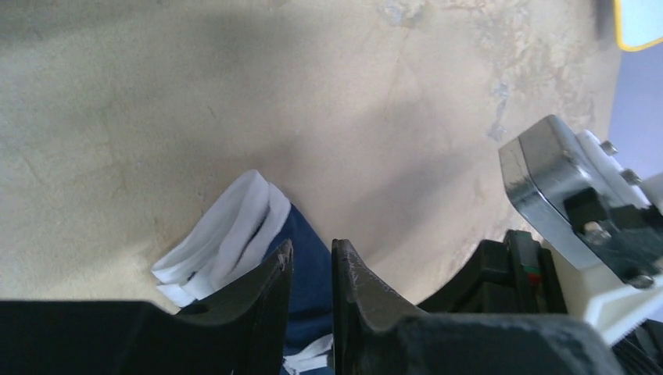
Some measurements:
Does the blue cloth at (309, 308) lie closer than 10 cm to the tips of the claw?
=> Yes.
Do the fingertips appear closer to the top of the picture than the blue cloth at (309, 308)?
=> Yes.
